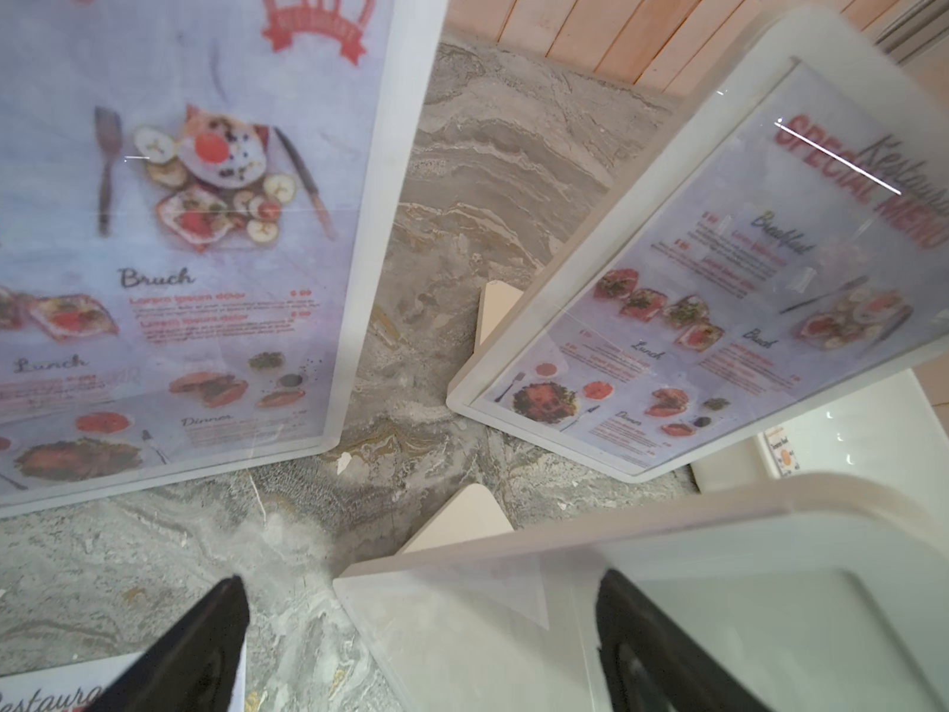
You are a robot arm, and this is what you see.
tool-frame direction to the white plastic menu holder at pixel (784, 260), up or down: up
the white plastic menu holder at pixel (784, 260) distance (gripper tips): 18 cm
